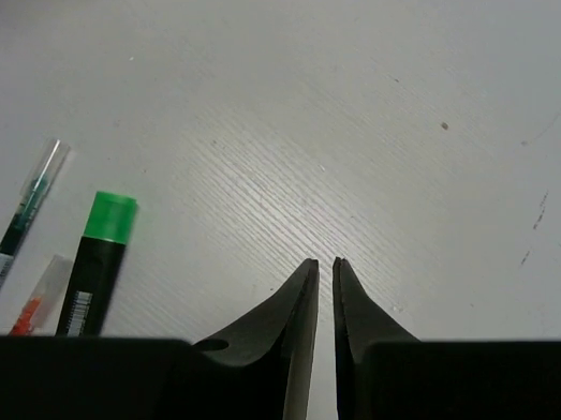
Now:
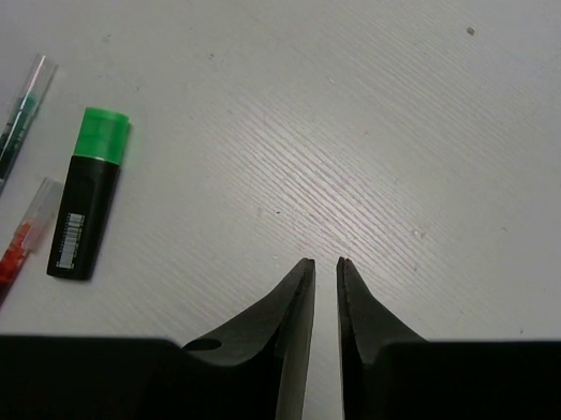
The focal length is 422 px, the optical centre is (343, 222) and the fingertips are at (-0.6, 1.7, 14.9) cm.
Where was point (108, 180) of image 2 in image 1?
[115, 260]
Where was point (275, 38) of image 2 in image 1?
[272, 127]
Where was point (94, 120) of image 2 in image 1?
[105, 204]
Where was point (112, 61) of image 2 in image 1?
[121, 145]
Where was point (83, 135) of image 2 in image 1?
[93, 217]
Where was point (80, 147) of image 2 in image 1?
[90, 229]
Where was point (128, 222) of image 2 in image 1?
[131, 297]
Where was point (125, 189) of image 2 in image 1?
[130, 267]
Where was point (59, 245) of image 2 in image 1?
[66, 322]
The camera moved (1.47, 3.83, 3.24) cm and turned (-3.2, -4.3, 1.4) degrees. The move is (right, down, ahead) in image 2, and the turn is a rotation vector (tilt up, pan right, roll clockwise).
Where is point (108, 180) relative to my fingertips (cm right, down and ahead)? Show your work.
Same point in image 1: (115, 260)
Lens distortion: small
With the camera's turn undone = (115, 260) rotated by (3.2, 4.3, -1.4) degrees = (156, 240)
Parallax in y = 240 − 180 = 60 px
Pixels from centre = 240 − 222 = 18 px
Depth = (focal length × move down − pixels from centre × move ahead) / parallax = (422 × 3.83 − 18 × 3.24) / 60 = (1616.26 − 58.32) / 60 = 1557.94 / 60 = 26.0 cm
Right of the camera = (x − centre x) × depth / focal length = (108 − 343) × 26.0 / 422 = -14.5 cm
Down from the camera = (y − centre y) × depth / focal length = (180 − 222) × 26.0 / 422 = -2.6 cm
Offset = (right, down, depth) − fingertips = (-14.5, -2.6, 26.0) − (-0.6, 1.7, 14.9) = (-13.9, -4.3, 11.1) cm
Between the fingers? no
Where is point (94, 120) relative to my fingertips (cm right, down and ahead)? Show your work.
Same point in image 1: (105, 204)
Lens distortion: small
With the camera's turn undone = (105, 204) rotated by (3.2, 4.3, -1.4) degrees = (144, 187)
Parallax in y = 187 − 120 = 67 px
Pixels from centre = 187 − 222 = -35 px
Depth = (focal length × move down − pixels from centre × move ahead) / parallax = (422 × 3.83 − (-35) × 3.24) / 67 = (1616.26 − (-113.4)) / 67 = 1729.66 / 67 = 25.8 cm
Right of the camera ≈ -15.4 cm
Down from the camera ≈ -6.3 cm
Offset = (right, down, depth) − fingertips = (-15.4, -6.3, 25.8) − (-0.6, 1.7, 14.9) = (-14.8, -8.0, 10.9) cm
Between the fingers? no
